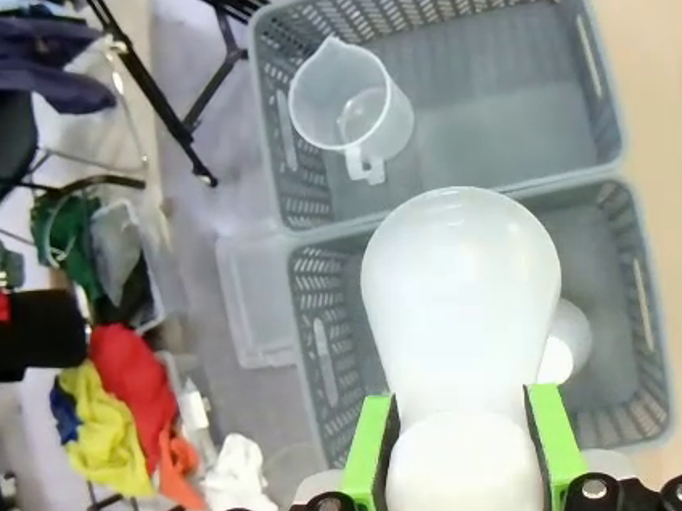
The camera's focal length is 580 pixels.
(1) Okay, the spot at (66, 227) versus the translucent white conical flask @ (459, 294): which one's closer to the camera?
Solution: translucent white conical flask @ (459, 294)
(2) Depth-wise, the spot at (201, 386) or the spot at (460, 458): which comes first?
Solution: spot at (460, 458)
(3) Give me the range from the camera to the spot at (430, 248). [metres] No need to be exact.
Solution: 0.20
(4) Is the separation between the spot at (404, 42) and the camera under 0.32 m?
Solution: no
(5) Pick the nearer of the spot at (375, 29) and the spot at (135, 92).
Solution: spot at (375, 29)
